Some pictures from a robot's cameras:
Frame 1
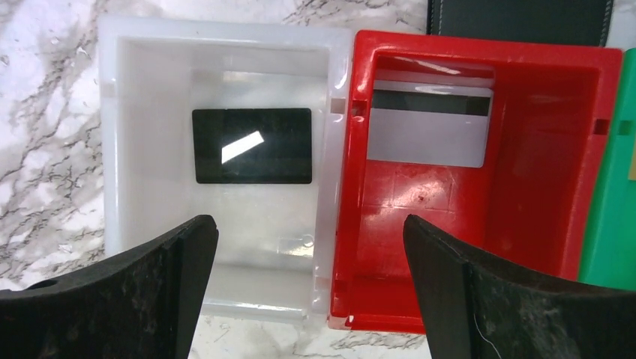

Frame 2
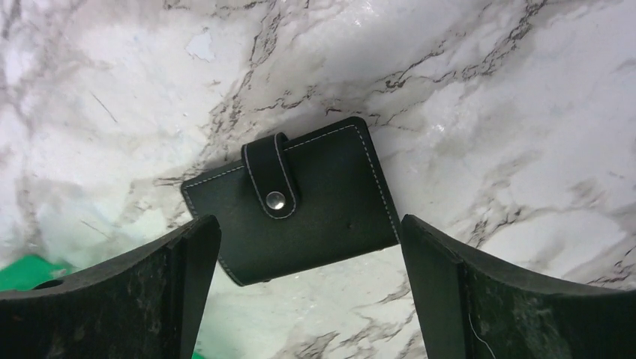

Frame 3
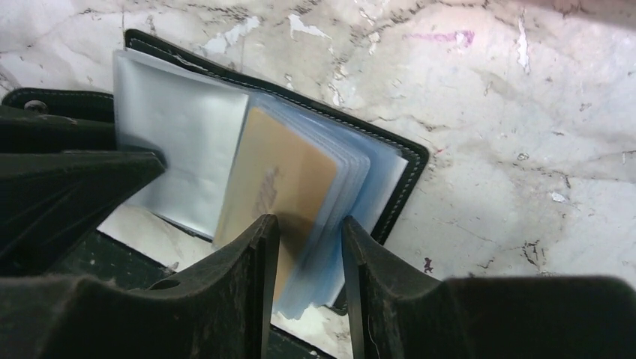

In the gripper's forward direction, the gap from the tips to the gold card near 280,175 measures 1.6 cm.
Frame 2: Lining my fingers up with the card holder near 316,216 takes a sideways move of 0.3 cm right.
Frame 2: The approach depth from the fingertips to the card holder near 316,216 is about 1.6 cm.
